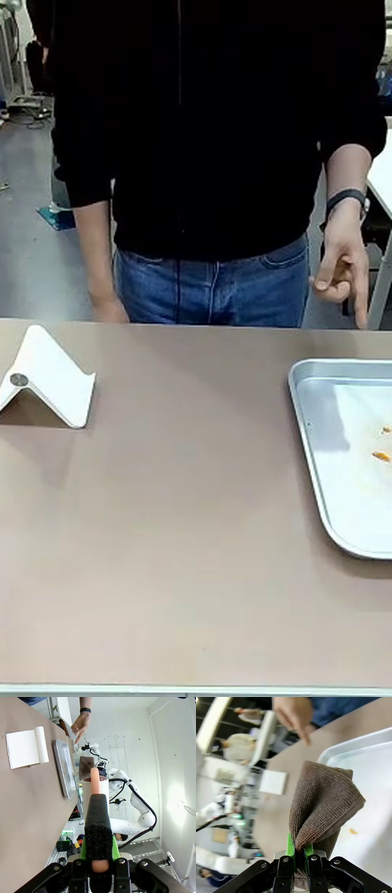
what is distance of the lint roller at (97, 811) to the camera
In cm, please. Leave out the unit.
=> 12
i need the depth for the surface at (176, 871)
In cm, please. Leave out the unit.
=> 296
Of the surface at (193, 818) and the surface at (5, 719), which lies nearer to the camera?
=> surface at (5, 719)
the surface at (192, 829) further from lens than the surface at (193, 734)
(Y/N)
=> Y
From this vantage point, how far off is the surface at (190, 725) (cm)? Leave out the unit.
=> 186
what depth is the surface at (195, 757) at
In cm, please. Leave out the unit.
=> 199
